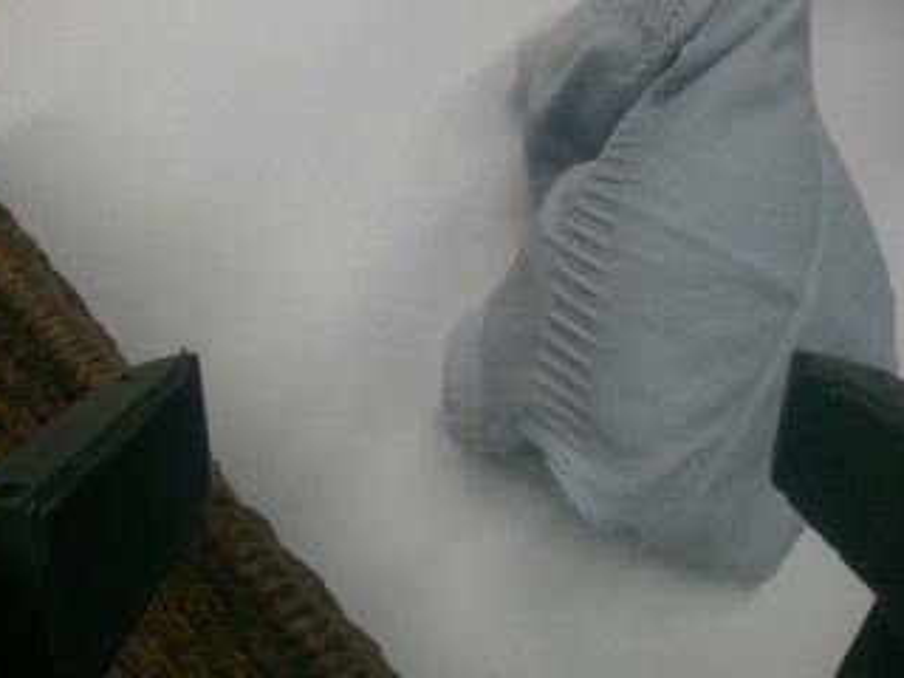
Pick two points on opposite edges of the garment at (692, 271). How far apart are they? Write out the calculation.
Real size ≈ 12.4 cm
Edge pixels: (527, 232), (892, 320)
Size in pixels = √((892 − 527)² + (320 − 232)²) = 375 px
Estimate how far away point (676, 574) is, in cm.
21.7
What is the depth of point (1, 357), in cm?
23.7
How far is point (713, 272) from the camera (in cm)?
16.3
